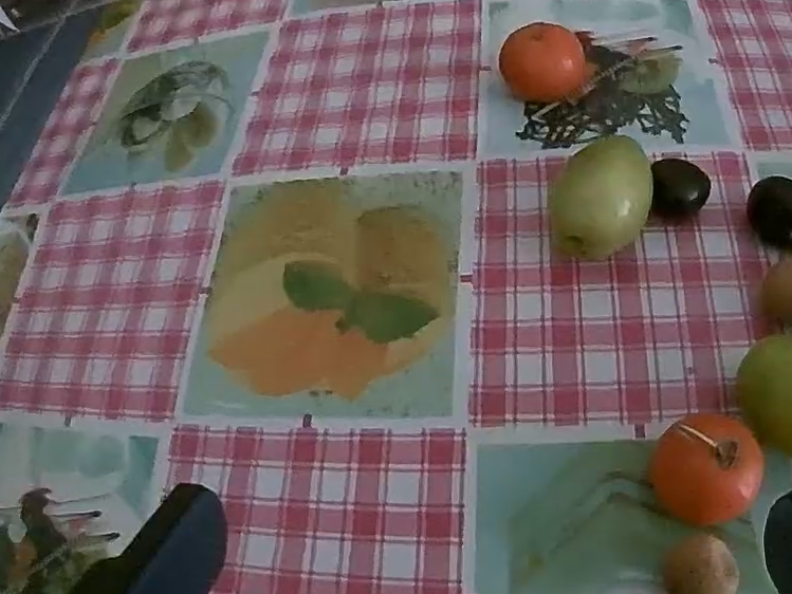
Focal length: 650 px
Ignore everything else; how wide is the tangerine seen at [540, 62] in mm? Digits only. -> 40
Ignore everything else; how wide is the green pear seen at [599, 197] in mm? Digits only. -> 38
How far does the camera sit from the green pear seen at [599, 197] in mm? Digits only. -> 233
